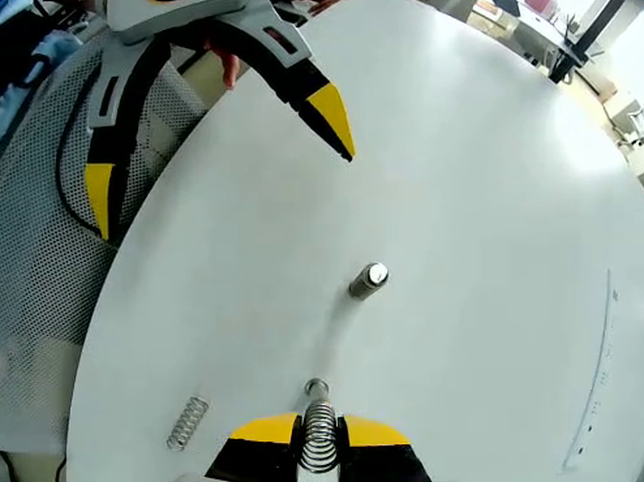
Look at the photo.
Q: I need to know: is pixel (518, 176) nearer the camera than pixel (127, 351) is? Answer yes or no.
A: no
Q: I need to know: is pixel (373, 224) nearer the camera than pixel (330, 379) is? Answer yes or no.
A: no
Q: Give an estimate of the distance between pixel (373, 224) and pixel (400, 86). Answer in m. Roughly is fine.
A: 0.20
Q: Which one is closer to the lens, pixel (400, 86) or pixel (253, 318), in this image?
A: pixel (253, 318)
